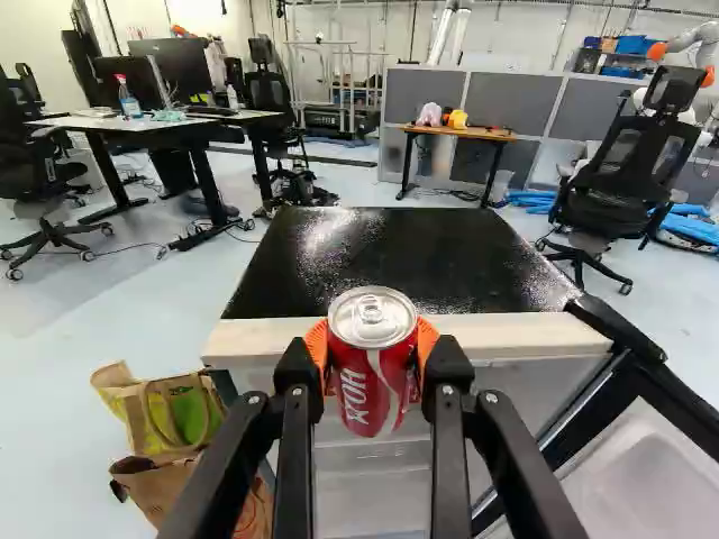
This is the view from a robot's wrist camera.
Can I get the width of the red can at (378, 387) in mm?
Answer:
Roughly 47 mm.
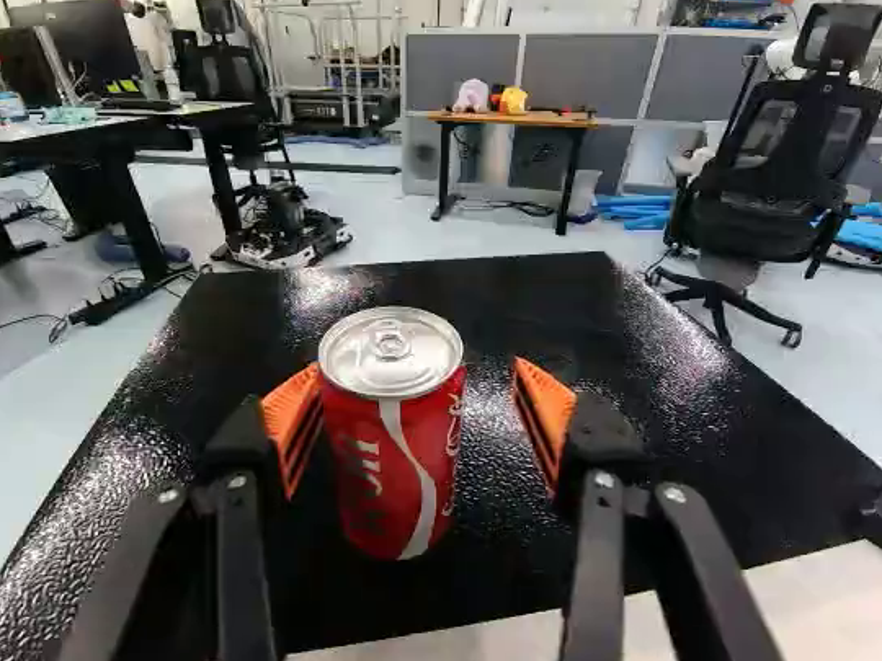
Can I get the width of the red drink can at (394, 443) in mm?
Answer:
Roughly 50 mm.
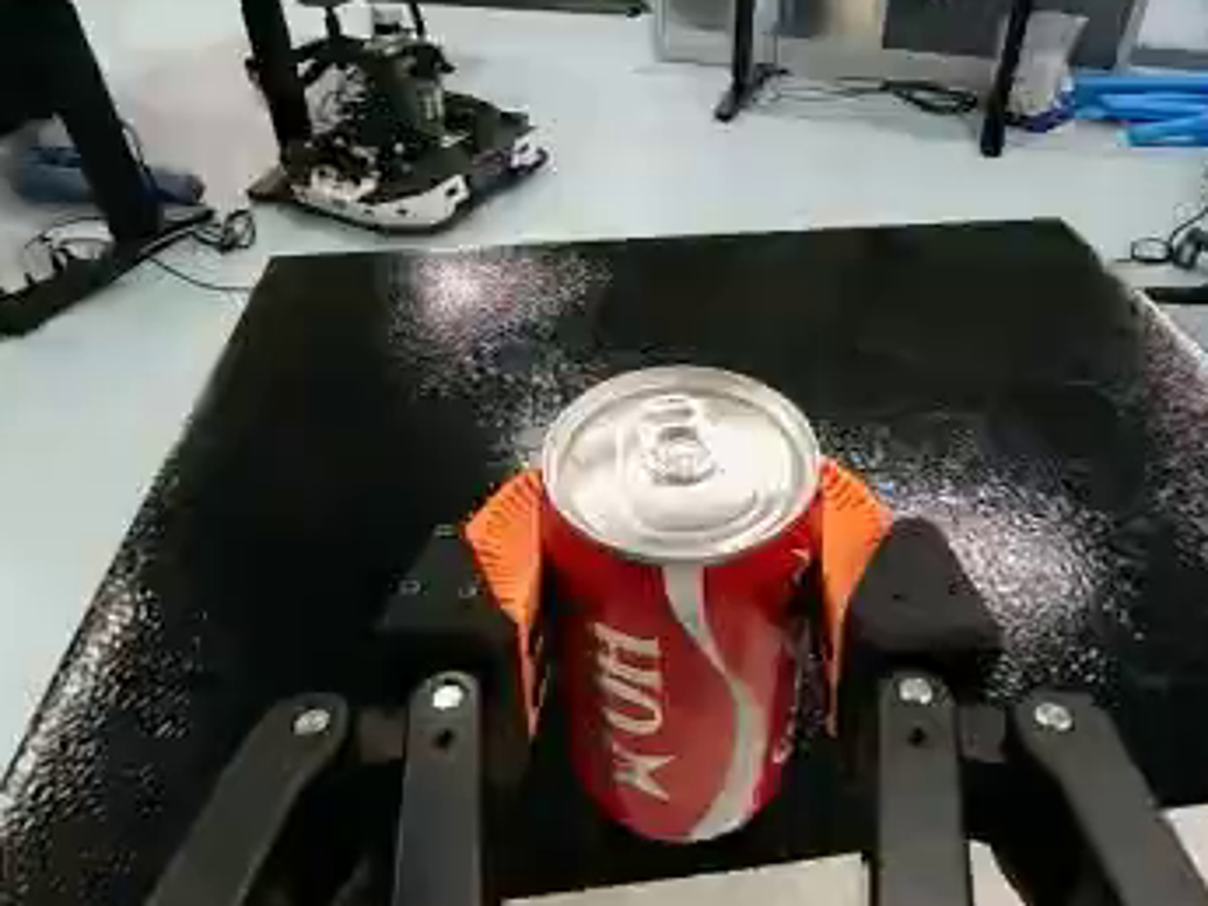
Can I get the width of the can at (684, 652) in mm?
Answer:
Roughly 46 mm.
